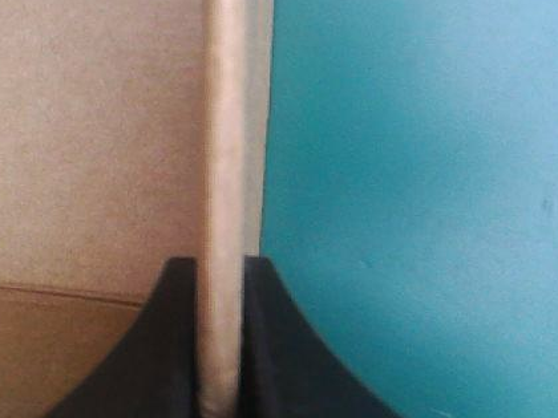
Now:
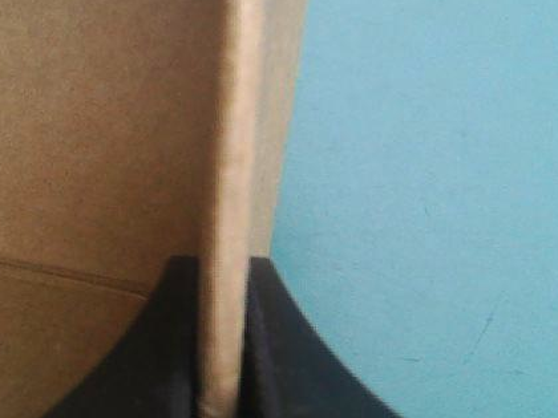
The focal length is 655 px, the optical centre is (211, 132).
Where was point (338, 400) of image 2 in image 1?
on the gripper
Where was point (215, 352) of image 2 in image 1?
moved
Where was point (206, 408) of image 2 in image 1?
moved
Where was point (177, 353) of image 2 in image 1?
on the gripper
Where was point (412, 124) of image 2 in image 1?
[515, 34]
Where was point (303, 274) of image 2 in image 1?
[262, 243]
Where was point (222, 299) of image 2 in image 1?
moved
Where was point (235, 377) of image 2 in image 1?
moved
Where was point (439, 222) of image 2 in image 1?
[512, 215]
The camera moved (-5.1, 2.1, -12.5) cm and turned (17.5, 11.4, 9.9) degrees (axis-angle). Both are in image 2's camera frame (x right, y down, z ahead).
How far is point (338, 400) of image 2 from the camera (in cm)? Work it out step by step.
Same point in image 1: it moves with the camera, so can't triangulate
Depth ~ 7.5 cm
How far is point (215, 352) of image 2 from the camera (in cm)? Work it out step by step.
Same point in image 1: it moved, so can't triangulate
Depth ~ 9.3 cm
